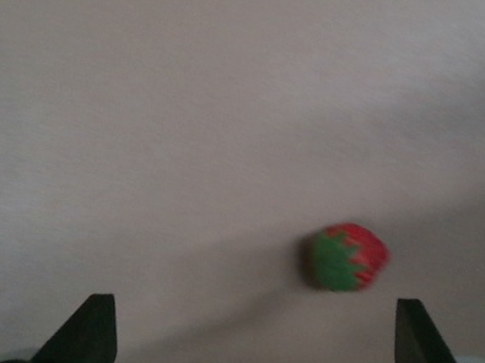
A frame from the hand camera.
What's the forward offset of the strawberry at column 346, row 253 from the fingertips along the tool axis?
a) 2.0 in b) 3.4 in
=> a) 2.0 in
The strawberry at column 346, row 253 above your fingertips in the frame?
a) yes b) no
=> a) yes
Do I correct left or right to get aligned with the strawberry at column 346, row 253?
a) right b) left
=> a) right
